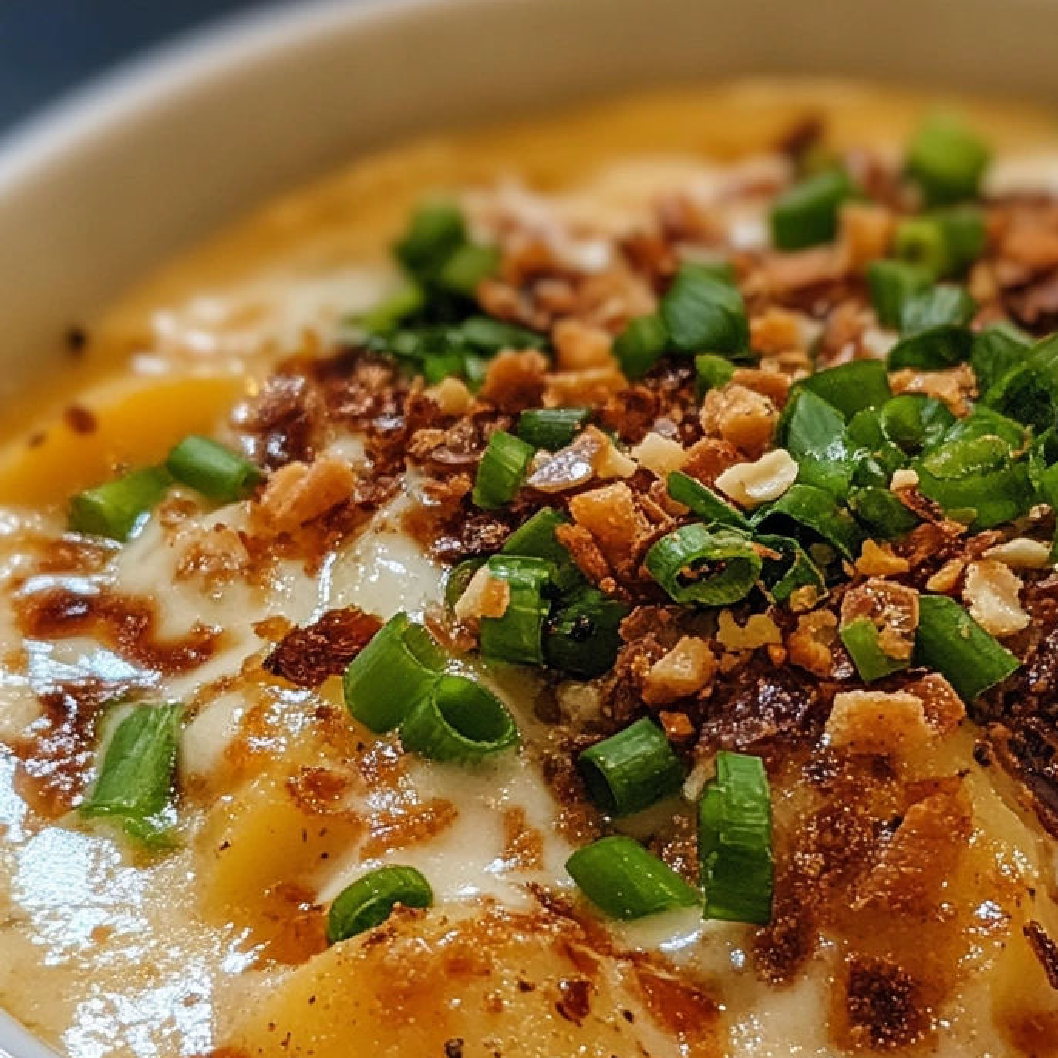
will need to grip the chopped green onion at (736, 841), how wide is it
Answer in a sentence.
=> For the chopped green onion at (736, 841), the width is 0.6 centimeters.
From end to end, how long is the chopped green onion at (736, 841)? Answer in a sentence.
=> Based on the photo, the length of the chopped green onion at (736, 841) is estimated at 1.3 centimeters.
How far away from the viewer does the chopped green onion at (736, 841) sit? Answer in a sentence.
=> Measured from the camera, the chopped green onion at (736, 841) is 21.2 centimeters away.
